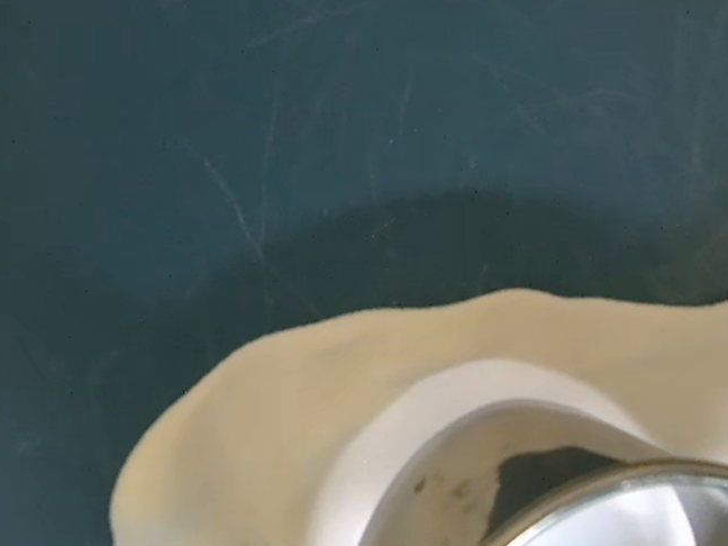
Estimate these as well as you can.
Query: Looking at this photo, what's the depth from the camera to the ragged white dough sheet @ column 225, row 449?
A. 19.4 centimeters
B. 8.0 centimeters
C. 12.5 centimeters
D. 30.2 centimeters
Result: C.
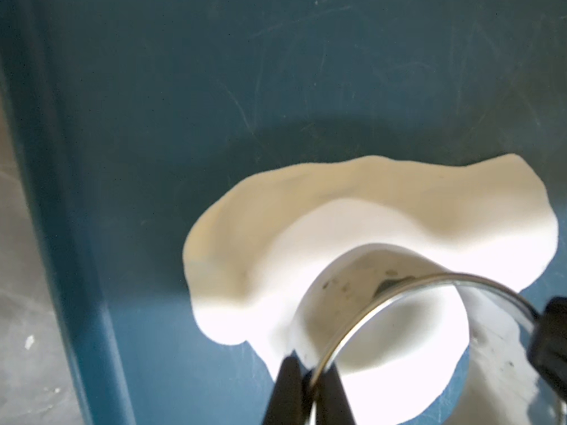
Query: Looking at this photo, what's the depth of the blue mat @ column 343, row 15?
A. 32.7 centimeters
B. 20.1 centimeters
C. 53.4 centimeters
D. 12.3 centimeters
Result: D.
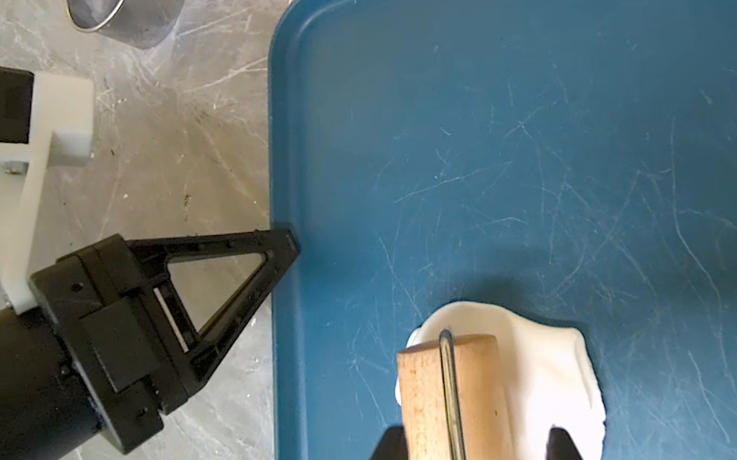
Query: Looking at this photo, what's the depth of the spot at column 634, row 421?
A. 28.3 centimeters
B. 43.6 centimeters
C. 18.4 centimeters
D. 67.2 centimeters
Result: C.
